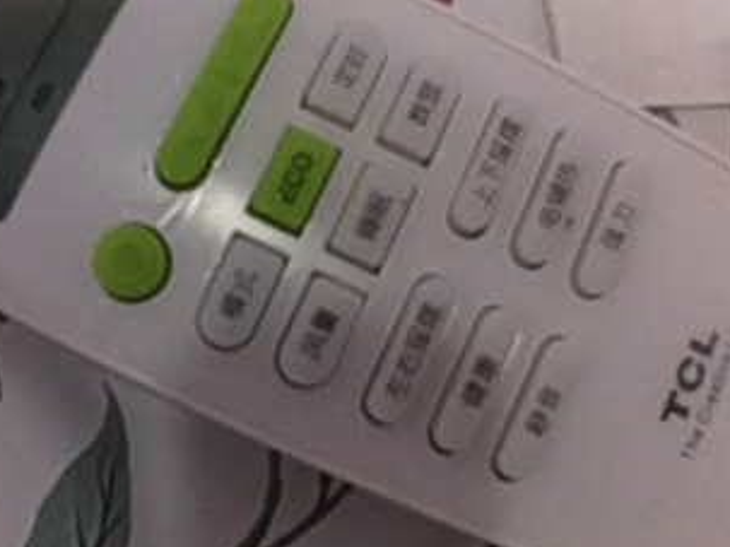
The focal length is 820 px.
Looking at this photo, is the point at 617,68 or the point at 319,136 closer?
the point at 319,136

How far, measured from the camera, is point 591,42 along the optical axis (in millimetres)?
112

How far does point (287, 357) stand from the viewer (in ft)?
0.285

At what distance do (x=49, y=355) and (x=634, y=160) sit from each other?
7.7 centimetres

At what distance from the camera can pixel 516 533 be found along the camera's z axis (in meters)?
0.089

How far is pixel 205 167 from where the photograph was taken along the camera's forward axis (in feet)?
0.288

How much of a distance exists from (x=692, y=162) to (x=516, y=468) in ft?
0.140

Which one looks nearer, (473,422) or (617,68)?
(473,422)

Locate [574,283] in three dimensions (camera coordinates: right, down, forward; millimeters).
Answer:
(24, 1, 92)

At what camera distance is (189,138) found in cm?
8.8

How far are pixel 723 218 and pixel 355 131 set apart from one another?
4.7cm

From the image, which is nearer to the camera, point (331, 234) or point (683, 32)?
point (331, 234)

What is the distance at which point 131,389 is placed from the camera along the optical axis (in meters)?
0.100

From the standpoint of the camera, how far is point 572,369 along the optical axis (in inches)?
3.58

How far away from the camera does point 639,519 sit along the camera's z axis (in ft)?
0.298

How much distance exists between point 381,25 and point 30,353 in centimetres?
6.0

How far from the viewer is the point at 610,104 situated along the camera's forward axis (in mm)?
95

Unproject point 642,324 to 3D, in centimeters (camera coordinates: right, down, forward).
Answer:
(3.2, 0.6, 9.3)

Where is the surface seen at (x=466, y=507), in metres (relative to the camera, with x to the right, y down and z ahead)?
(0.011, 0.026, 0.089)
